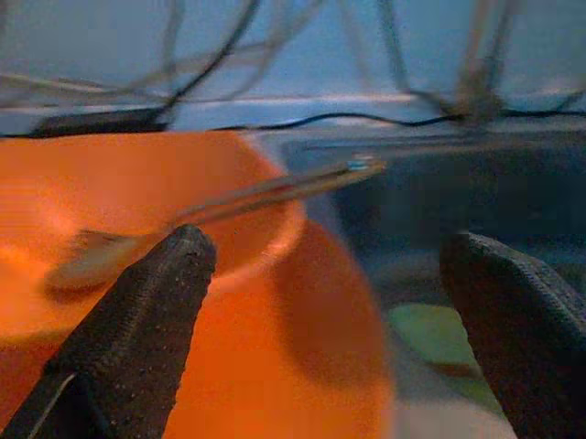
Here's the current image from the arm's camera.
- pixel (302, 91) distance to camera: 19 inches
- pixel (500, 73) depth (from camera): 20 inches
- pixel (262, 145) depth (from camera): 17 inches
- pixel (112, 104) distance to camera: 17 inches
- pixel (56, 251) or pixel (233, 119) in front: pixel (56, 251)
